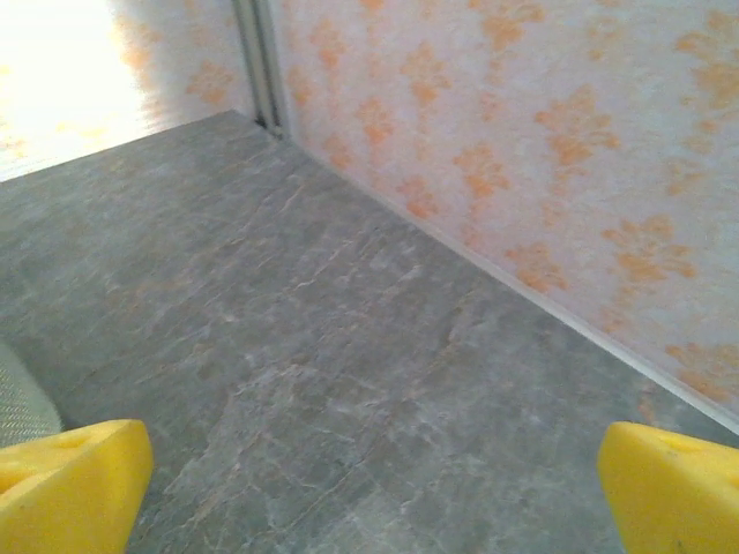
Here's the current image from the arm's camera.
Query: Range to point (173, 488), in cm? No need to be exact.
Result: About 23 cm
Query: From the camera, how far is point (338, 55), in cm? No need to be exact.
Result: About 45 cm
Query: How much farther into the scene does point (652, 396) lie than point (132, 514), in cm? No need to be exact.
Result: About 17 cm
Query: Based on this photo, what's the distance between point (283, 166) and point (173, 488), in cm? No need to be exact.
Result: About 33 cm
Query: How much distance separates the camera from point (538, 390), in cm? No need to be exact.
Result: About 26 cm
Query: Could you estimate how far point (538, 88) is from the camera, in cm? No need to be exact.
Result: About 30 cm
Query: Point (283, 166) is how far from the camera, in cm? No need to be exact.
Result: About 47 cm
